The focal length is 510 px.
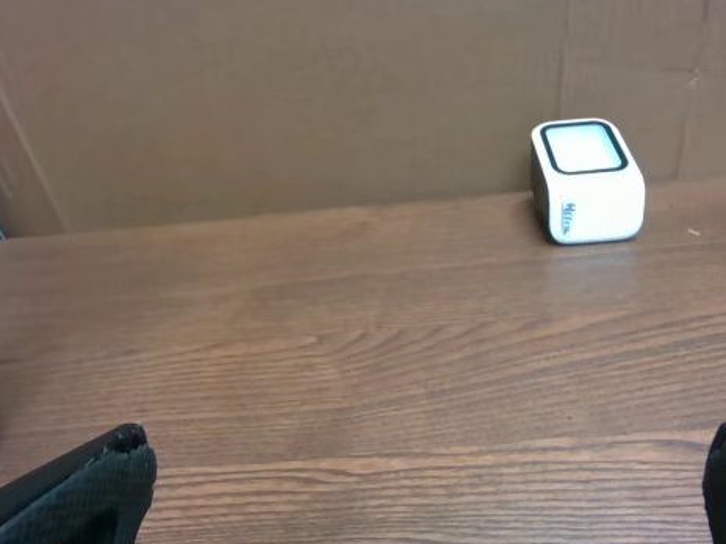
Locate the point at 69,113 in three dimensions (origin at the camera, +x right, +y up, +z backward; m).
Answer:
(-0.356, 0.193, -0.644)

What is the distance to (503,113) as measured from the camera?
0.577m

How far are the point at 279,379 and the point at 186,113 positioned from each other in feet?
1.297

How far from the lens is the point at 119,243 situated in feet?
2.047

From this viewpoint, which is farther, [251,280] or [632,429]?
[251,280]

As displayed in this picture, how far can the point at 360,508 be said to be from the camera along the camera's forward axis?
10.79 inches

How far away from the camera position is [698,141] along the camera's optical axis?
0.566m

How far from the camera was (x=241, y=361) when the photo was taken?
1.304 feet

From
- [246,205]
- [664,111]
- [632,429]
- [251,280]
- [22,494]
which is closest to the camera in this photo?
[22,494]

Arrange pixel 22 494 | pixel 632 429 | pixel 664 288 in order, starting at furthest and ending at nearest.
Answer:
pixel 664 288 > pixel 632 429 > pixel 22 494

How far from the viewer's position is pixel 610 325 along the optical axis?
37.3cm

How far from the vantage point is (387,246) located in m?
0.531

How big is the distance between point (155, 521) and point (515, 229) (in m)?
0.410

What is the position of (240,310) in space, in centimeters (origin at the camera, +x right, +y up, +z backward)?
(-10.9, -3.4, -46.3)

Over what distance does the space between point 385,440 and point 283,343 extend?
135 millimetres

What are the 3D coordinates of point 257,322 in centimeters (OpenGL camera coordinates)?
(-8.9, -4.4, -44.2)

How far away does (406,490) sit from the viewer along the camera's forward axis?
0.279 metres

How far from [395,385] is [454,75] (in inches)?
14.68

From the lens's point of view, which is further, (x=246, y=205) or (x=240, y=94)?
(x=246, y=205)

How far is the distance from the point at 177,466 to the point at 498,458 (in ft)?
0.636

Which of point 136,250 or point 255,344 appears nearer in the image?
point 255,344

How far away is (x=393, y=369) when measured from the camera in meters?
0.366

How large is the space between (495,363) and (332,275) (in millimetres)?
195
